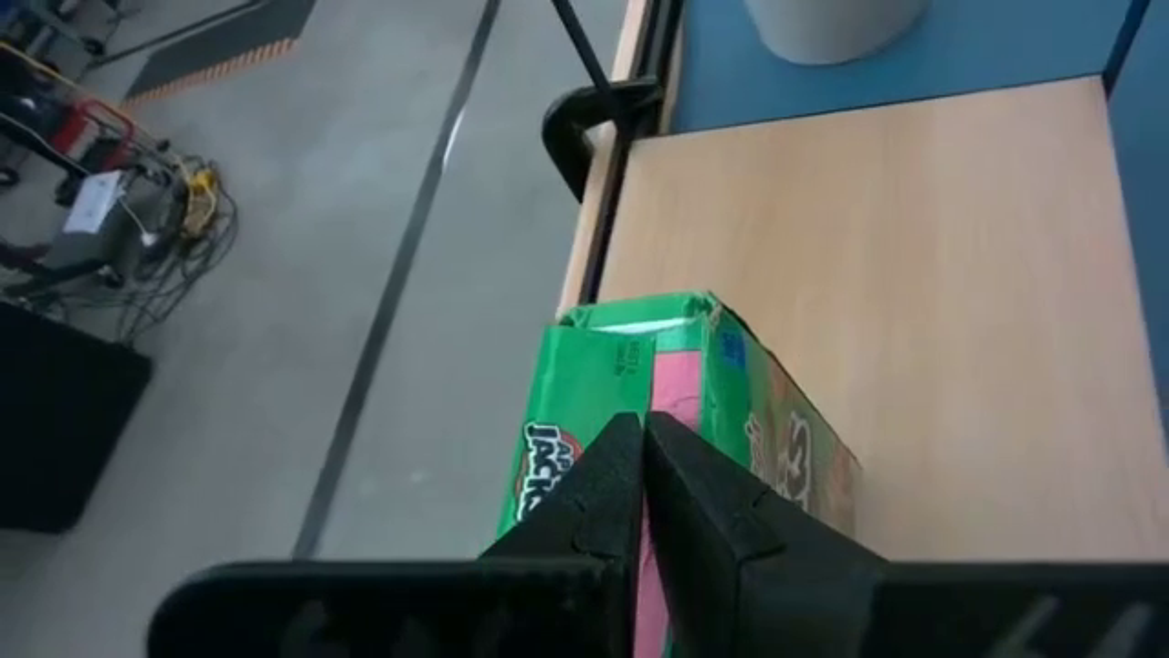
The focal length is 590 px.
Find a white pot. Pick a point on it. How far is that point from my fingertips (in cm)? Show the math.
Where the fingertips would meet: at (644, 438), depth ≈ 11.0 cm
White pot: at (813, 30), depth ≈ 31.4 cm
Forward = object depth - fingertip depth = 31.4 - 11.0 = 20.4 cm
Right of the fingertips ≈ 11.0 cm
Down from the fingertips ≈ -18.1 cm
Total distance = sqrt(forward^2 + right^2 + down^2) = sqrt(20.4^2 + 11.0^2 + (-18.1)^2) = 29.4 cm
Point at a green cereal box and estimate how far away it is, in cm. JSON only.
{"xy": [660, 353], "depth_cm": 12.1}
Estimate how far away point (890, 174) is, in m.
0.24
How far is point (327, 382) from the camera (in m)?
1.59
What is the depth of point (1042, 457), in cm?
17.9
